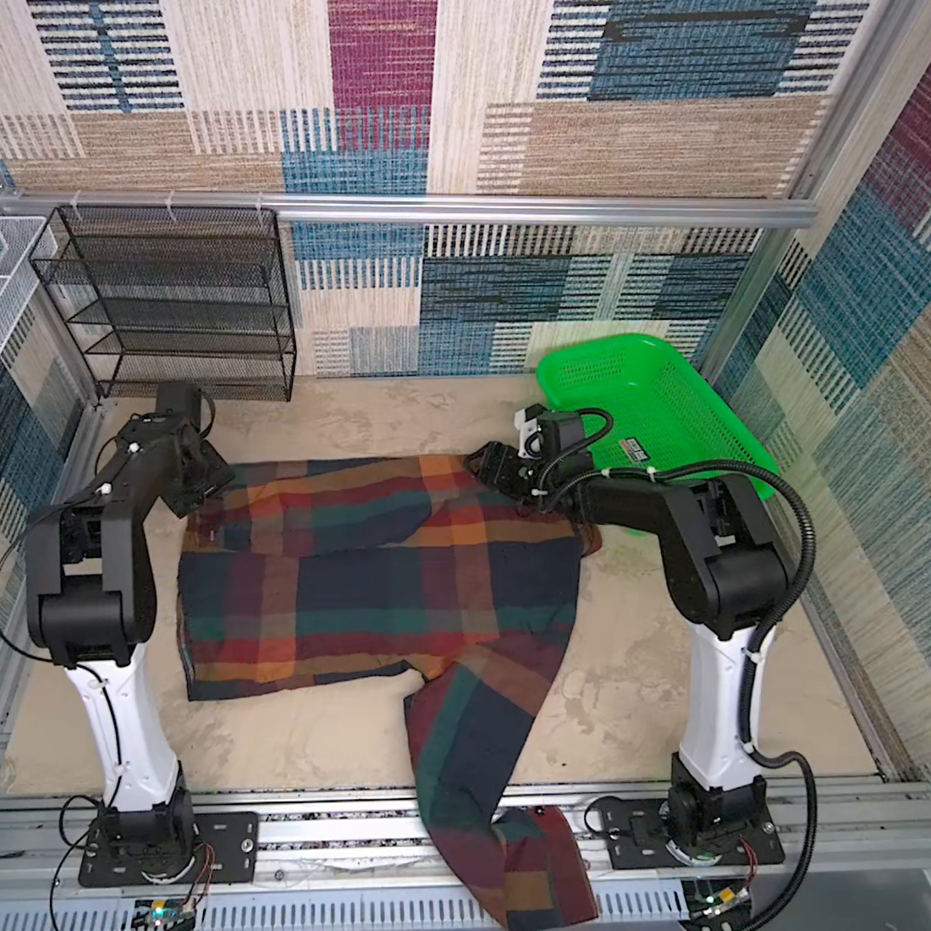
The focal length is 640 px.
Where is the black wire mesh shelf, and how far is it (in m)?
(158, 301), 1.128 m
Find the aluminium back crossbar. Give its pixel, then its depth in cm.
(799, 209), 96.3 cm
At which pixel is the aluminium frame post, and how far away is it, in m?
(799, 200), 0.963 m
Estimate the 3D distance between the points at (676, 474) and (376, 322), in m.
0.66
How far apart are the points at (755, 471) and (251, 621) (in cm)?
66.5
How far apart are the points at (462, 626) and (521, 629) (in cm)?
8.3
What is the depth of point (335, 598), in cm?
93.8
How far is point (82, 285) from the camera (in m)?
1.09
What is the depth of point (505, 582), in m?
0.95
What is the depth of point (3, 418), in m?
0.98
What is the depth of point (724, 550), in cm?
58.7
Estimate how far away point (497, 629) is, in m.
0.91
